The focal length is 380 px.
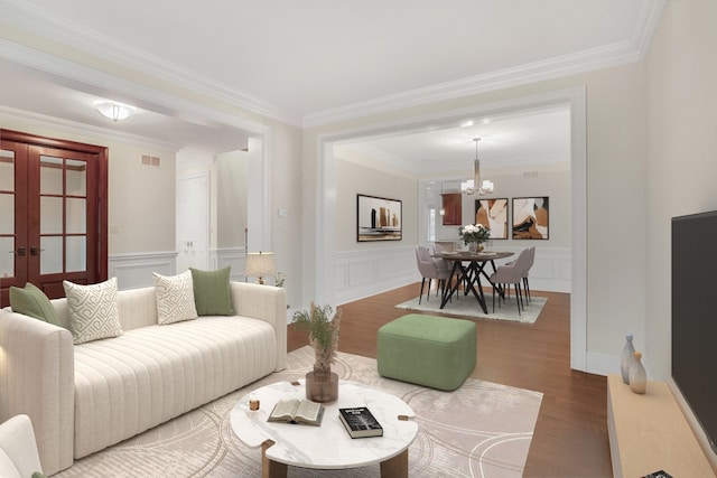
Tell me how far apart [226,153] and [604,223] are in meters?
5.98

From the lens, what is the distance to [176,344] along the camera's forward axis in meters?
2.58

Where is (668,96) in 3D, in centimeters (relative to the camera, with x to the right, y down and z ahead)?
(187, -86, 231)

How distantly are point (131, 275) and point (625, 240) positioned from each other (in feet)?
20.4

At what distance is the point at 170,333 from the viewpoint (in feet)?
9.21

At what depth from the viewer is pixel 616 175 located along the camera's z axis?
10.3 ft

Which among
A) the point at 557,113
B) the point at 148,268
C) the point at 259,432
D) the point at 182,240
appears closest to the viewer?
the point at 259,432

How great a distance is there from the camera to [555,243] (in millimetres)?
7570

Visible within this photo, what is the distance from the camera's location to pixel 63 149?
500cm

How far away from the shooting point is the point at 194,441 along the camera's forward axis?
2.20 meters

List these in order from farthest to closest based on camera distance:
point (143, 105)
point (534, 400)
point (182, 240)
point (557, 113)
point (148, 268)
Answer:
1. point (182, 240)
2. point (148, 268)
3. point (557, 113)
4. point (143, 105)
5. point (534, 400)

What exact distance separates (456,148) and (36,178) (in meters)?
6.32

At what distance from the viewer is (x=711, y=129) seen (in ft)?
5.11

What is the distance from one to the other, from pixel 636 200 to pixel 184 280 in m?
3.78

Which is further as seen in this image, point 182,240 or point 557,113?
point 182,240

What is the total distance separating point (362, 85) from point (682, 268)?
3.18 metres

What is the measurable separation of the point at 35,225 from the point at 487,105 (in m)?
5.50

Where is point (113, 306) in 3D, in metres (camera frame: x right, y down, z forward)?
(-1.75, 0.48, 2.73)

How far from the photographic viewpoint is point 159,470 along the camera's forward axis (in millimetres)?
1932

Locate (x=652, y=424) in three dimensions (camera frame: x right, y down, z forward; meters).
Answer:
(1.31, 0.83, 1.69)

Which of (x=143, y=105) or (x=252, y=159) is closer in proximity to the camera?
(x=143, y=105)

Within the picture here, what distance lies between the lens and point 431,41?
9.95 feet

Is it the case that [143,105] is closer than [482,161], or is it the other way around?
[143,105]
